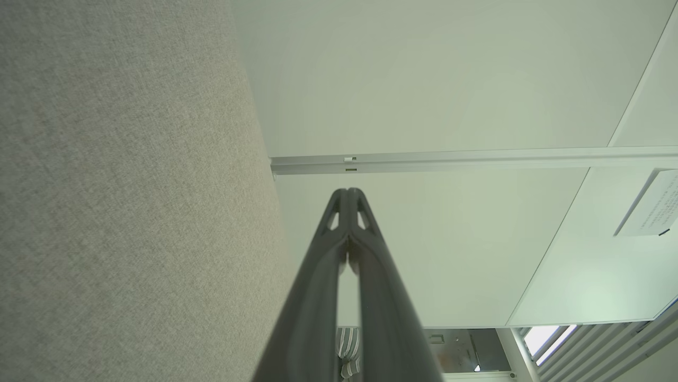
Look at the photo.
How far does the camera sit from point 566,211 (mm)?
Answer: Around 802 mm
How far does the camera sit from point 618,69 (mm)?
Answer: Around 551 mm
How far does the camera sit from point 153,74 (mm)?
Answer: Around 178 mm
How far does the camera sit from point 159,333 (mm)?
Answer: Around 177 mm
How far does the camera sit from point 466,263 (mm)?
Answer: Around 975 mm
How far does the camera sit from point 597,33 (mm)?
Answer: Around 517 mm
